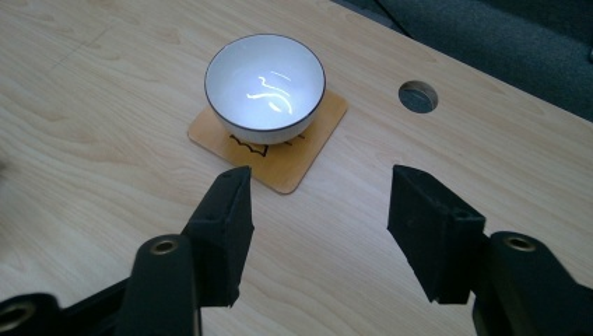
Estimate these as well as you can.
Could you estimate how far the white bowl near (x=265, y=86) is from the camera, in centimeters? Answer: 29.4 centimeters
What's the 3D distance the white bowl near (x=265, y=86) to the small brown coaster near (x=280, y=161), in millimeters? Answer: 82 millimeters
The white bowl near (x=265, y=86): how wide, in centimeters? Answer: 11.0 centimeters
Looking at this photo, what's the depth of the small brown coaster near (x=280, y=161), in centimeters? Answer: 33.0 centimeters
